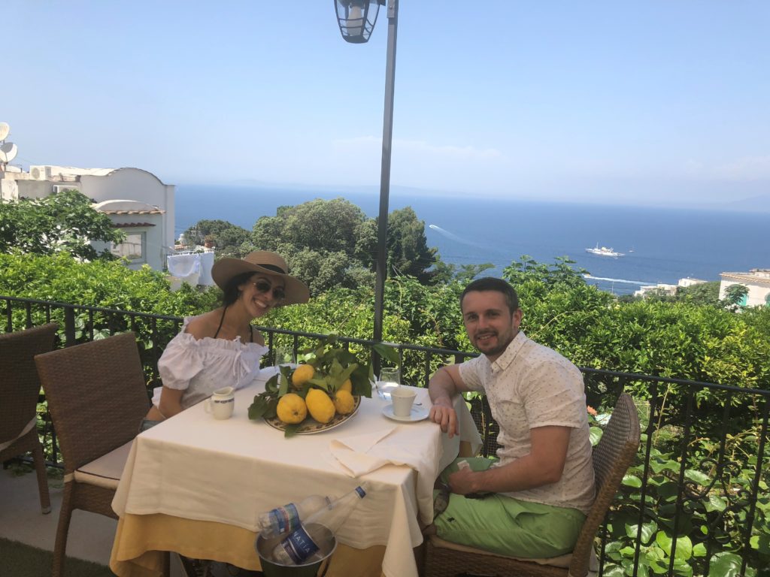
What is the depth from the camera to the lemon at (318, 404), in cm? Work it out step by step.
Edge pixels: (319, 389), (319, 423)
True size across the line of sight ≈ 11.4 cm
Size in the image = 423 - 389 = 34 px
Focal length ≈ 540 px
Distance = focal length · true size / size in the image = 540 · 11.4 / 34 = 181.1 cm
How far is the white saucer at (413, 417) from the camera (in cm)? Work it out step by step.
Edge pixels: (382, 414), (429, 412)
True size across the line of sight ≈ 17.6 cm
Size in the image = √((429 - 382)² + (414 - 412)²) = 47 px
Distance = focal length · true size / size in the image = 540 · 17.6 / 47 = 202.2 cm
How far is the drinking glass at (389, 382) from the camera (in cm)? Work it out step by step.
Edge pixels: (395, 367), (383, 400)
True size across the line of sight ≈ 14.3 cm
Size in the image = √((395 - 383)² + (400 - 367)²) = 35 px
Distance = focal length · true size / size in the image = 540 · 14.3 / 35 = 220.6 cm
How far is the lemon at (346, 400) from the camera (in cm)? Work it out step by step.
Edge pixels: (344, 389), (344, 415)
True size across the line of sight ≈ 9.0 cm
Size in the image = 415 - 389 = 26 px
Distance = focal length · true size / size in the image = 540 · 9.0 / 26 = 186.9 cm
